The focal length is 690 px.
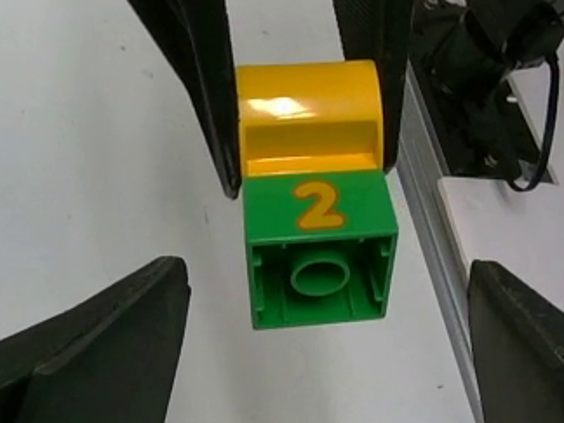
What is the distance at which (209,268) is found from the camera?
41.8 centimetres

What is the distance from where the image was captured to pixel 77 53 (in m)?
0.46

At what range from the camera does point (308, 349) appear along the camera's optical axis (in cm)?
41.6

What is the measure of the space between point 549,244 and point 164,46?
0.45 m

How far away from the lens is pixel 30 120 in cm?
42.4

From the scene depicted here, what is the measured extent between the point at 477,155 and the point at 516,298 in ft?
1.51

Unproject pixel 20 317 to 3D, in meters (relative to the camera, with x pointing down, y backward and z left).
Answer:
(0.054, -0.365, 0.133)

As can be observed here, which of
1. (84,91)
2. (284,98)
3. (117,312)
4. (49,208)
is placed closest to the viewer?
(117,312)

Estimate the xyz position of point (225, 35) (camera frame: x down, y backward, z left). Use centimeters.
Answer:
(-3.6, -14.2, 1.1)

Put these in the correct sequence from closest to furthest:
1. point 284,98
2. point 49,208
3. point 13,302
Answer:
point 284,98 < point 13,302 < point 49,208

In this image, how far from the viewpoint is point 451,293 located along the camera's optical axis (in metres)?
0.48

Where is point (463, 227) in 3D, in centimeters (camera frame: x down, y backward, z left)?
(1.2, -50.8, -13.8)

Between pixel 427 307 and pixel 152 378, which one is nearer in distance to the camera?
pixel 152 378

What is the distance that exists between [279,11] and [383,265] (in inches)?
17.55

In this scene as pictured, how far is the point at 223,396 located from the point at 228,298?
59mm

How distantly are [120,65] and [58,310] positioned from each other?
0.585 feet

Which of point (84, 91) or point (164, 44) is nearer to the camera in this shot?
point (164, 44)

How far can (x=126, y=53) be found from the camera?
0.48 meters

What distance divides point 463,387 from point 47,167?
0.29 meters

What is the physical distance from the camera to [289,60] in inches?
21.08

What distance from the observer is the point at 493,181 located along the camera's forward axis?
0.55 meters

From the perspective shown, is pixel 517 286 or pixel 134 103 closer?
pixel 517 286

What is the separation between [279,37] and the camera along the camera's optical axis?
544mm
